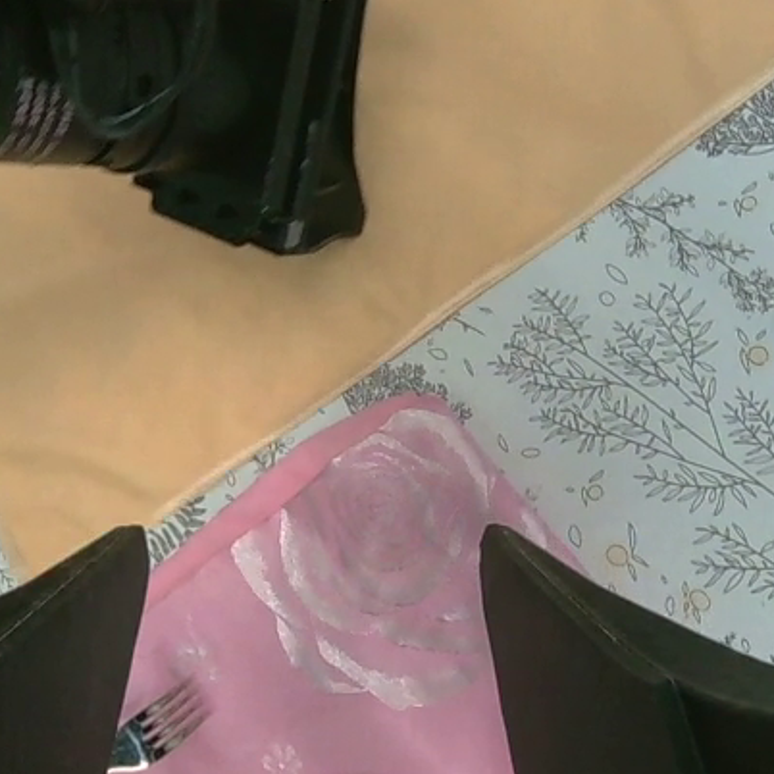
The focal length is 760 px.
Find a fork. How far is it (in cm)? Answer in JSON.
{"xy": [174, 717], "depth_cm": 34.1}
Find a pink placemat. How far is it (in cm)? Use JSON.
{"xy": [320, 611], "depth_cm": 32.5}
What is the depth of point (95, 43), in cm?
19.4
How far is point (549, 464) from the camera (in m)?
0.316
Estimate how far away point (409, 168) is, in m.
0.356
